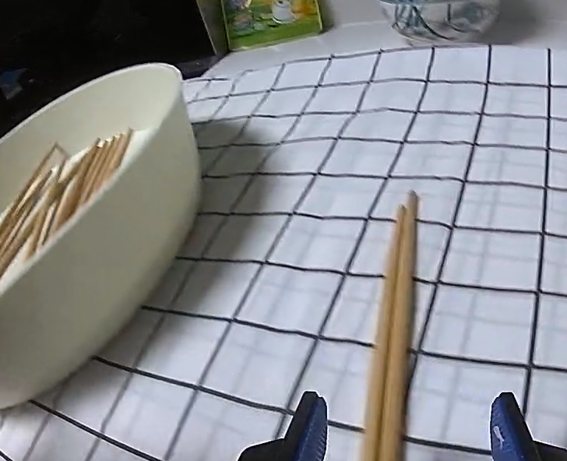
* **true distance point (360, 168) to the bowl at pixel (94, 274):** 17.1 cm.
